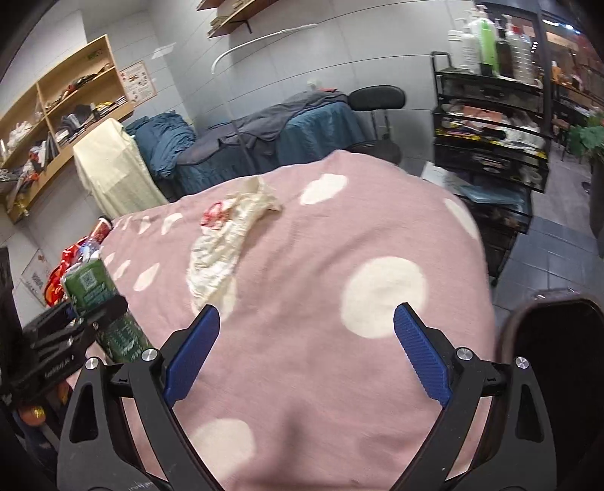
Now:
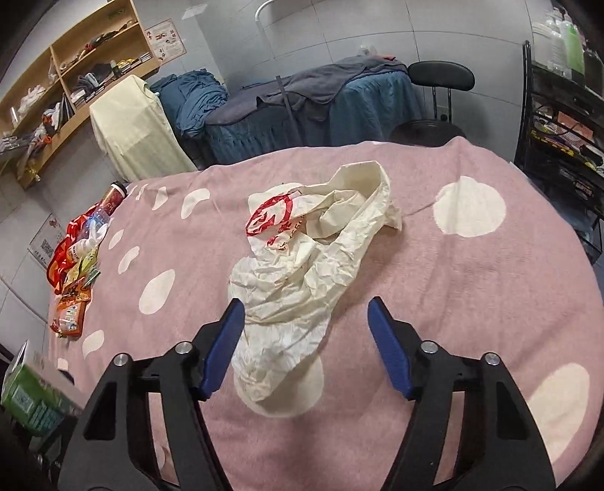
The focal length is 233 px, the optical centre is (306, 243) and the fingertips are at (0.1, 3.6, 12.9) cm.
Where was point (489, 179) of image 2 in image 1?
[345, 171]
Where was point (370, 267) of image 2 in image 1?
[260, 230]
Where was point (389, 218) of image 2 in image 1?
[268, 203]
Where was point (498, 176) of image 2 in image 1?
[353, 168]
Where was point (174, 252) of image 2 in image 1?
[157, 254]
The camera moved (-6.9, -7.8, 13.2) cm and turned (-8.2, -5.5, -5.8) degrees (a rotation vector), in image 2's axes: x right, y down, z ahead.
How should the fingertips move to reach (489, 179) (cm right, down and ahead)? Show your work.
Match in image 1: (345, 171)
Lens distortion: too large to triangulate
Depth ≈ 15.3 cm
Right of the camera ≈ 16.2 cm
Down from the camera ≈ -5.7 cm
From the fingertips = (right, down, depth) − fingertips = (16.2, -5.7, 15.3) − (0.1, 3.6, 12.9) = (16.1, -9.3, 2.4) cm
Would the fingertips close on that exact spot? no
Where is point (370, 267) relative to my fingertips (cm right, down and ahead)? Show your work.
Match in image 1: (260, 230)
Lens distortion: small
Without the rotation = (260, 230) rotated by (8.2, 5.5, 5.8) degrees = (285, 193)
Shift in x = 285 − 370 = -85 px
Pixels from centre = 285 − 306 = -21 px
Depth = (focal length × move right − pixels from centre × move ahead) / shift = (233 × (-6.9) − (-21) × 13.2) / (-85) = (-1607.7 − (-277.2)) / (-85) = -1330.5 / (-85) = 15.7 cm
Right of the camera = (x − centre x) × depth / focal length = (370 − 306) × 15.7 / 233 = 4.3 cm
Down from the camera = (y − centre y) × depth / focal length = (267 − 243) × 15.7 / 233 = 1.6 cm
From the fingertips = (right, down, depth) − fingertips = (4.3, 1.6, 15.7) − (0.1, 3.6, 12.9) = (4.2, -2.0, 2.8) cm
Would the fingertips close on that exact spot? no
